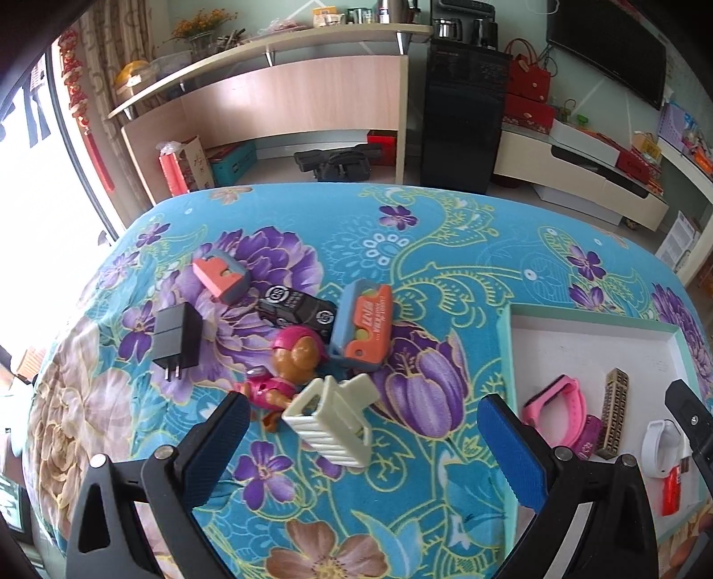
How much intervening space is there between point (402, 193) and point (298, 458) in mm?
309

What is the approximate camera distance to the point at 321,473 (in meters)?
0.153

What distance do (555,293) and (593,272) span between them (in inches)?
3.54

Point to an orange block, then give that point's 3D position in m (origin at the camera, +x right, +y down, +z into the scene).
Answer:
(220, 276), at (-0.135, -0.036, 0.235)

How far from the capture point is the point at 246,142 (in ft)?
4.164

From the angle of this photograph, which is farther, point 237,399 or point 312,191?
point 312,191

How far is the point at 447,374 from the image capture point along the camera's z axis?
0.194 m

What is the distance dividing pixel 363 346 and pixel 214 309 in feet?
0.501

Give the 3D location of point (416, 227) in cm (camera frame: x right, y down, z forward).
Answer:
(5.9, -9.3, 28.0)

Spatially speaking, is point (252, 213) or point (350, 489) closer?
point (350, 489)

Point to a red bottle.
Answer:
(671, 488)

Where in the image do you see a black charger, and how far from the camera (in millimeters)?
[178,335], 188 millimeters

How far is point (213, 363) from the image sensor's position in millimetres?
202

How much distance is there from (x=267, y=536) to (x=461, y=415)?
6.19 inches

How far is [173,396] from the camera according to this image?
18.2cm

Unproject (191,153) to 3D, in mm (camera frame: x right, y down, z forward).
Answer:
(-801, -756, 937)

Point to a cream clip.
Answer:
[331, 417]

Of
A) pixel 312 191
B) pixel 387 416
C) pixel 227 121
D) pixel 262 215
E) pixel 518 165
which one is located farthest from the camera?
pixel 227 121

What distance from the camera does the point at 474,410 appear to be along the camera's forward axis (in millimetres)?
175

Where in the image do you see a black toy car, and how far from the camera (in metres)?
[296,307], 0.201 metres

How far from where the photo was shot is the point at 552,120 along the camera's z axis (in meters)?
0.836

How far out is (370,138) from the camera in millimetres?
1146
